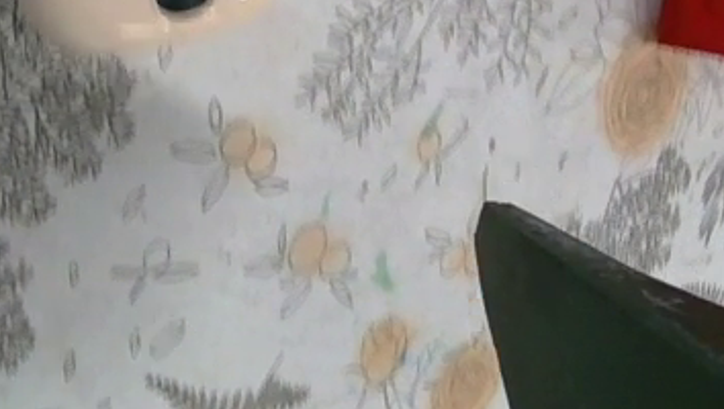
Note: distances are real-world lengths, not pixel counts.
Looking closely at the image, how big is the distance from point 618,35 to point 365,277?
107 mm

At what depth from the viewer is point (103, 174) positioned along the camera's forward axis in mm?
179

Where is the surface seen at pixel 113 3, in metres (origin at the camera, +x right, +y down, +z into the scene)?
(-0.043, -0.035, 0.147)

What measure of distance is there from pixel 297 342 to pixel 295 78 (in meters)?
0.069

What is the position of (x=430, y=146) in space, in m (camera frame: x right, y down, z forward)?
(0.017, -0.016, 0.235)

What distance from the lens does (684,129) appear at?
305 millimetres

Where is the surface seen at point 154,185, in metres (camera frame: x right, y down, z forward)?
(-0.045, -0.004, 0.187)

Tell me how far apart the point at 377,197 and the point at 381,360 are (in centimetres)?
4.9

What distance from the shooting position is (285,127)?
0.671 feet

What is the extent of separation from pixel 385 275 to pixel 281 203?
0.043 meters

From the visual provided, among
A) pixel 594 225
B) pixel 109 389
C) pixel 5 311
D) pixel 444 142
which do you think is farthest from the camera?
pixel 594 225

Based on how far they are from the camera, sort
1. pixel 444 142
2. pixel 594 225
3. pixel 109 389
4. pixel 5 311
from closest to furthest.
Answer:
pixel 5 311
pixel 109 389
pixel 444 142
pixel 594 225

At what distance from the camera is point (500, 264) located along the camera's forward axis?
0.466 ft

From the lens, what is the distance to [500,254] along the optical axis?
0.466 ft

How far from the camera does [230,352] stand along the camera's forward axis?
21.5 centimetres

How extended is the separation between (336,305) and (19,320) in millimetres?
84

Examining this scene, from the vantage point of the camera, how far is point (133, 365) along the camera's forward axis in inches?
7.85

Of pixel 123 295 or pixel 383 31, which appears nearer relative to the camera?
pixel 123 295

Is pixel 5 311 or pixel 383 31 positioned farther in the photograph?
pixel 383 31

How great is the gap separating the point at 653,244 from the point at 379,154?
5.15 inches

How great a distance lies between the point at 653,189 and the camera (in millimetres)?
305

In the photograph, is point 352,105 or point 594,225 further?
point 594,225

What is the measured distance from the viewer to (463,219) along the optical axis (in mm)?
253
